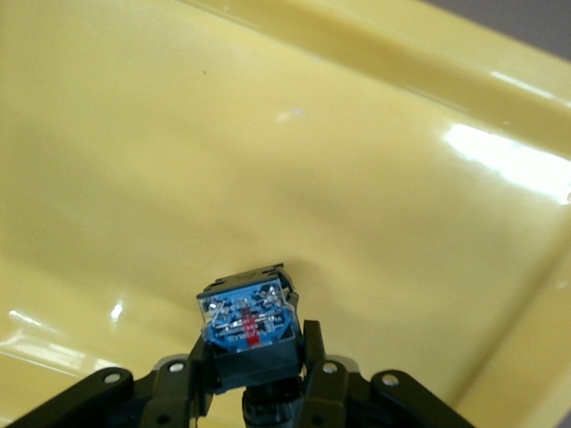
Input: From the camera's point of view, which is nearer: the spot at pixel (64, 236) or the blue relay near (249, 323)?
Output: The blue relay near (249, 323)
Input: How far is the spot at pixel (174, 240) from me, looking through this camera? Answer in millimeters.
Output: Approximately 179 millimeters
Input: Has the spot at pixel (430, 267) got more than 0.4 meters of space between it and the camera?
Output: No
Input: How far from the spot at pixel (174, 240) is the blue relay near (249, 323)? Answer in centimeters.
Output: Approximately 7.3 centimeters
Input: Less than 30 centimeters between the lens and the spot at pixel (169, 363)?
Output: Yes
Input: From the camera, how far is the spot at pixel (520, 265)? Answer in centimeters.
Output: Approximately 17.3 centimeters
